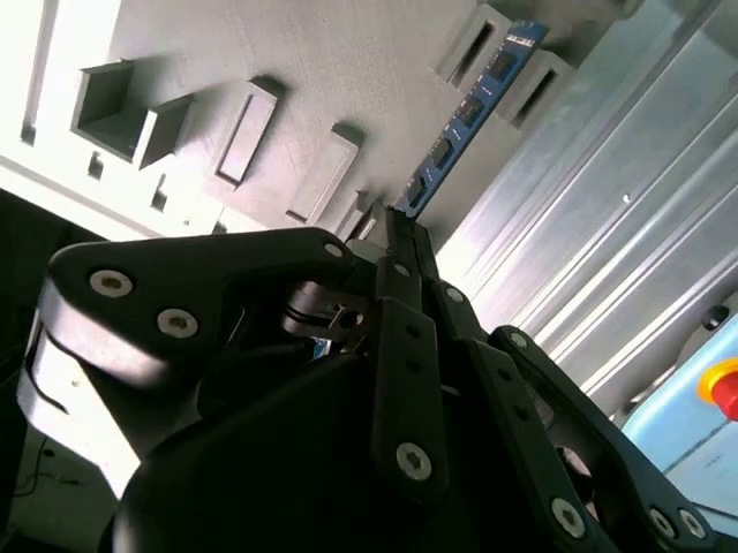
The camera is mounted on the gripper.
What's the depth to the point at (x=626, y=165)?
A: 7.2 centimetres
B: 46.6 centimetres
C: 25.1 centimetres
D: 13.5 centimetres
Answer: C
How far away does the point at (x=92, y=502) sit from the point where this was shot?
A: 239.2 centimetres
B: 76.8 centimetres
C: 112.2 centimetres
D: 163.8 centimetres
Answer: D
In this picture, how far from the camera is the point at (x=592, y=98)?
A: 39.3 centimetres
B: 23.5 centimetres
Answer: B
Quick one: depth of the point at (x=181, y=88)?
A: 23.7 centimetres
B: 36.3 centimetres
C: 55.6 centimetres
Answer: A
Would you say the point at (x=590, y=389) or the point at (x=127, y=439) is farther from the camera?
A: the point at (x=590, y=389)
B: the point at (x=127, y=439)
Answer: A
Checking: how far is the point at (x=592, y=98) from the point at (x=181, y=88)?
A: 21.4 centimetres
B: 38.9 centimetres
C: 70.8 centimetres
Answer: A
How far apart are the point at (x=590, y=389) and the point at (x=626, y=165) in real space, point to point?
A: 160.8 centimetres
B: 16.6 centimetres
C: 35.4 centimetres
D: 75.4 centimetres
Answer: B
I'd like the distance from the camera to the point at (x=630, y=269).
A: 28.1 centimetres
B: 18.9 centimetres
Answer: A
